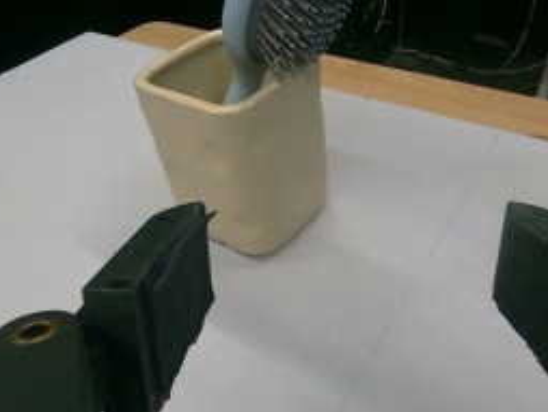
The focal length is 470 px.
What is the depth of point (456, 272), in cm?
27.3
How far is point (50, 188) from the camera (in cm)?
36.2
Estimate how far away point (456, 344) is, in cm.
24.0
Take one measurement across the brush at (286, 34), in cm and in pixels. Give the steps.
Real size ≈ 5.6 cm
Opposite edges: (223, 34), (335, 34)
Size in the image = 335 − 223 = 112 px
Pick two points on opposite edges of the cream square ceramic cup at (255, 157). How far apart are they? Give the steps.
Real size ≈ 13.4 cm
Opposite edges: (210, 32), (285, 241)
Size in the image = √((285 − 210)² + (241 − 32)²) = 222 px
